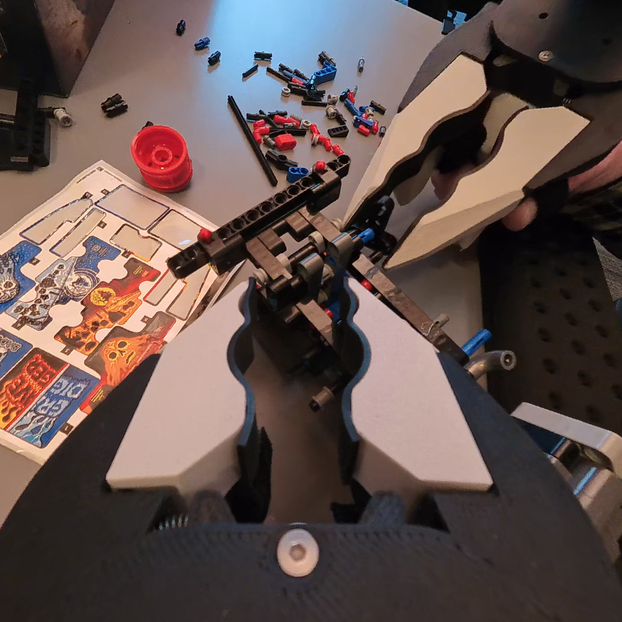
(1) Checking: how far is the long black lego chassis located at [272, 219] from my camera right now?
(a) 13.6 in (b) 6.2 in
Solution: (b)
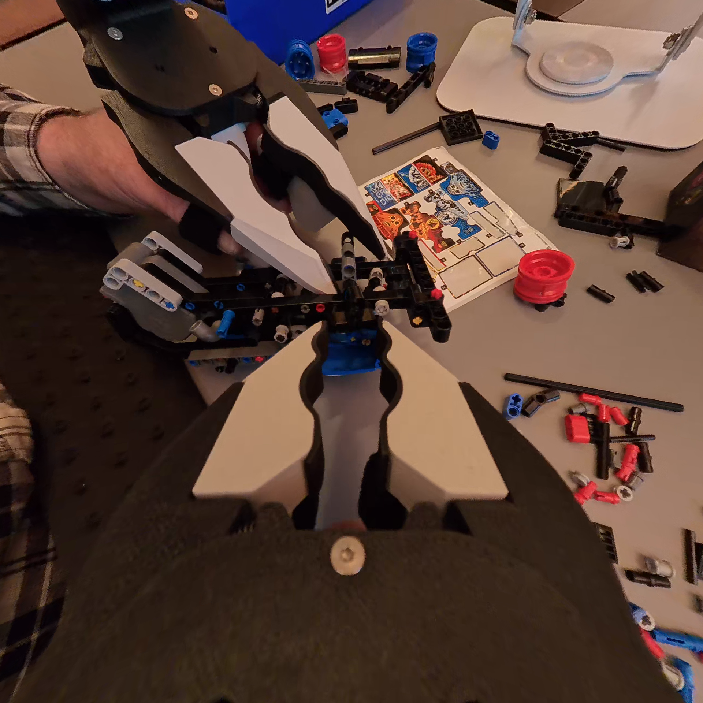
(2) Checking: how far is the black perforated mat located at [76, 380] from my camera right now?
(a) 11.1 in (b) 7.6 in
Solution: (b)
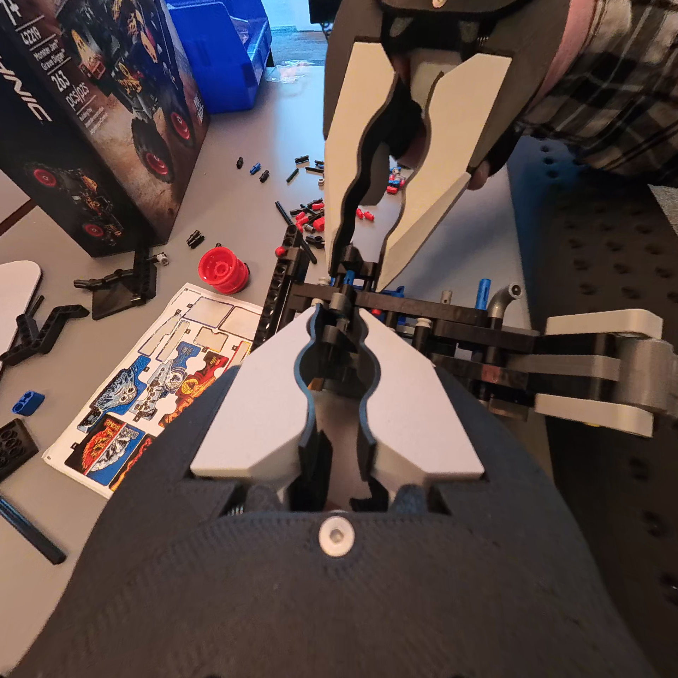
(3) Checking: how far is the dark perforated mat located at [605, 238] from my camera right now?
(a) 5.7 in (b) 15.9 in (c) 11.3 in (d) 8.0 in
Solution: (d)
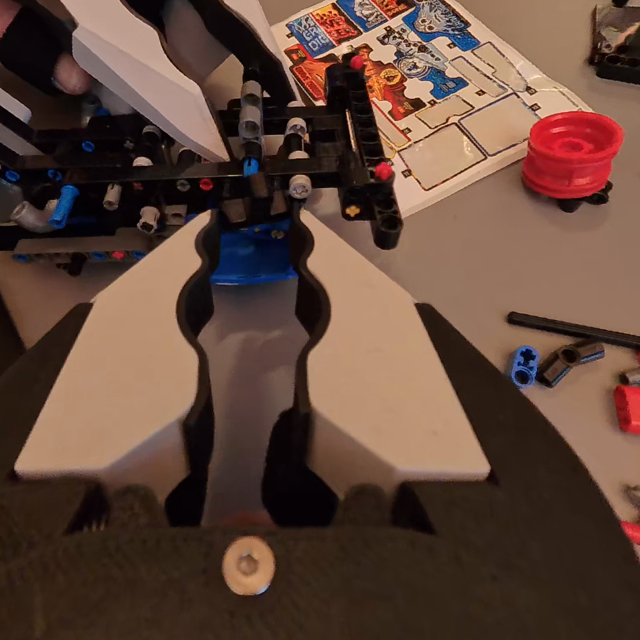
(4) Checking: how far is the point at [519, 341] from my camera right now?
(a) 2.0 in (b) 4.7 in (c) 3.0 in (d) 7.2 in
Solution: (d)
